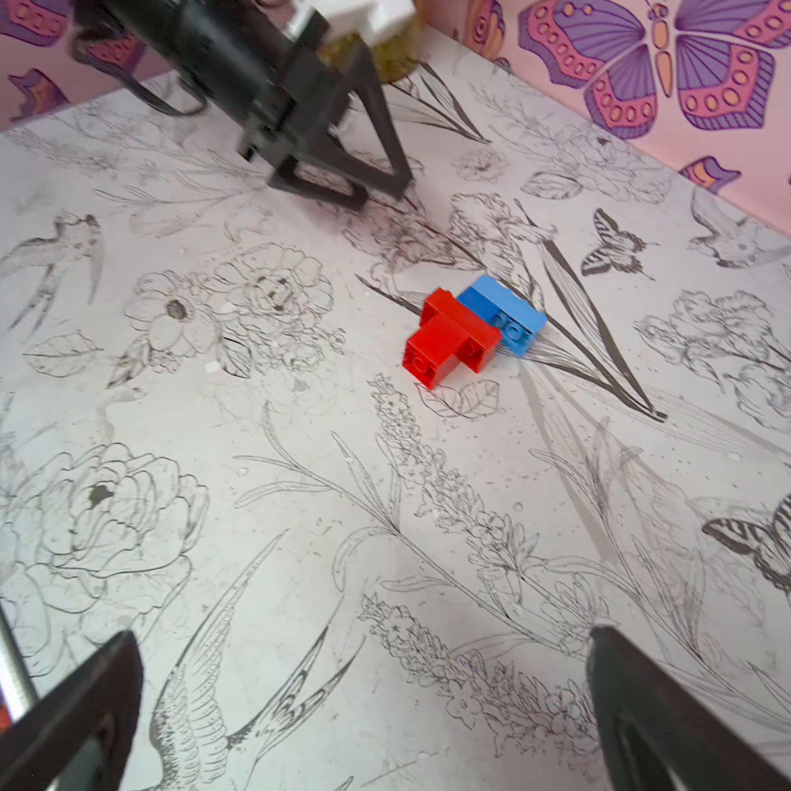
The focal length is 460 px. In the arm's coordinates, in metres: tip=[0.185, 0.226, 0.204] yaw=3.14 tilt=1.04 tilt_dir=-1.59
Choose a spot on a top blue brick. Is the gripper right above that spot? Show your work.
Top blue brick: at (493, 302)
Going straight down, the gripper lands at: (357, 695)
Offset right in the picture ≈ 0.104 m
Offset up in the picture ≈ 0.246 m
Picture right, in the arm's axes = (cos(yaw), sin(yaw)) = (cos(3.14), sin(3.14)) = (-1.000, 0.002)
Picture up, in the arm's axes = (-sin(yaw), cos(yaw)) = (-0.002, -1.000)
Move = offset right × picture right + offset up × picture up = 0.104 × (-1.000, 0.002) + 0.246 × (-0.002, -1.000) = (-0.104, -0.246) m
Goal = tip + move = (0.185, 0.226) + (-0.104, -0.246) = (0.081, -0.020) m
Distance to move = √((-0.104)² + (-0.246)²) = 0.267 m
Lined up (within 0.02 m)? 0.267 ≥ 0.02, so no
